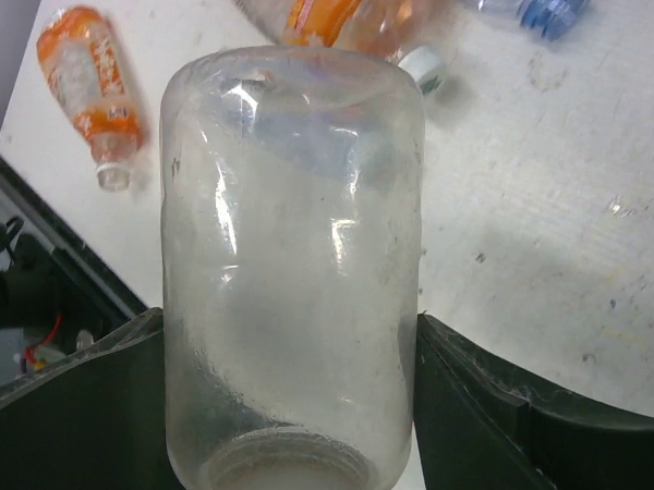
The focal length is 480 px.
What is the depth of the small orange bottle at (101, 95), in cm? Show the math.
True size ≈ 6.2 cm
Endpoints: (64, 110), (126, 86)
Size in the image = sqrt((126 - 64)^2 + (110 - 86)^2) = 66 px
Distance = focal length * true size / size in the image = 480 * 6.2 / 66 = 45.1 cm
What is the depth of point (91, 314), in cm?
48.0
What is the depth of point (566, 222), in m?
0.260
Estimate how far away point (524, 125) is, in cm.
27.4
